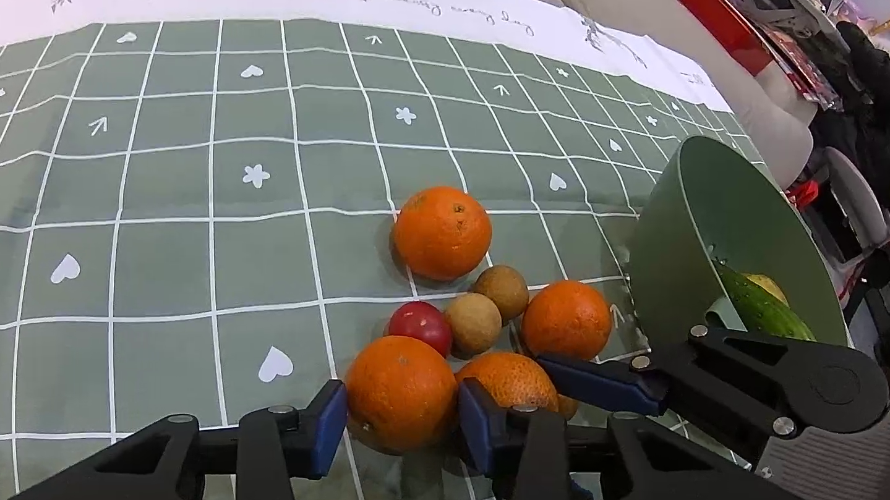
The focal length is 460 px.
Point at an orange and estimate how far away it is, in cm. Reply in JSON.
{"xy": [441, 233], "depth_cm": 20.4}
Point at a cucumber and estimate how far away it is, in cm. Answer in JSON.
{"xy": [761, 311], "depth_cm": 18.3}
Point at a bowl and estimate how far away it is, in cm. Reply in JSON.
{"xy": [710, 206], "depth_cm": 29.3}
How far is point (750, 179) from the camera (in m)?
0.272
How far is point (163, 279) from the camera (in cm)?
18.4
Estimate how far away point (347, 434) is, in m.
0.177
